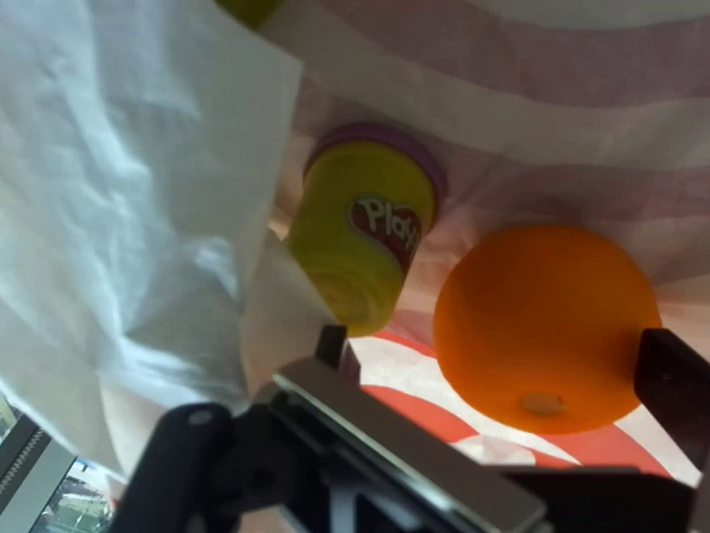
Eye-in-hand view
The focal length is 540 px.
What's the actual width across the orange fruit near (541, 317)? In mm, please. I'd say 62 millimeters.
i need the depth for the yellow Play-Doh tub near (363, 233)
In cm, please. Approximately 15.4 centimeters.
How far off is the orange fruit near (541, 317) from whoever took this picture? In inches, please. I'd estimate 6.2 inches.
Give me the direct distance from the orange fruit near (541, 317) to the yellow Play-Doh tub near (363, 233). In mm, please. I get 57 millimeters.
